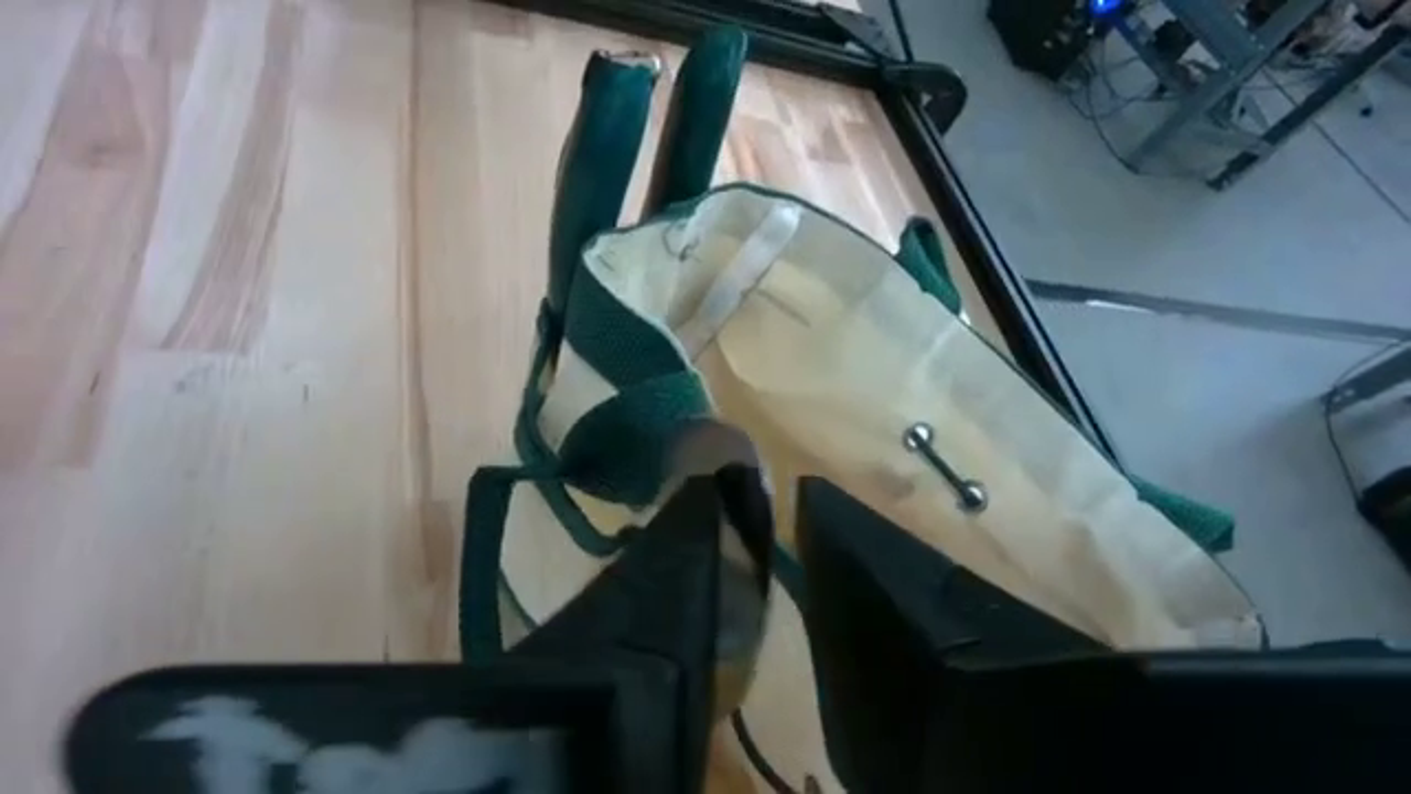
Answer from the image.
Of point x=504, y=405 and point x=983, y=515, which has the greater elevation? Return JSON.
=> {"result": "point x=983, y=515"}
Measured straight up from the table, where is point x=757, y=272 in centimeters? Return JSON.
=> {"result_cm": 11.5}
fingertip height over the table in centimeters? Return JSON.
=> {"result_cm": 16.9}
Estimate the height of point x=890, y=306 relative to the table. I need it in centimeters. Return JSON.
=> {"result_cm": 12.9}
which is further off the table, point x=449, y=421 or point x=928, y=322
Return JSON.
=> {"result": "point x=928, y=322"}
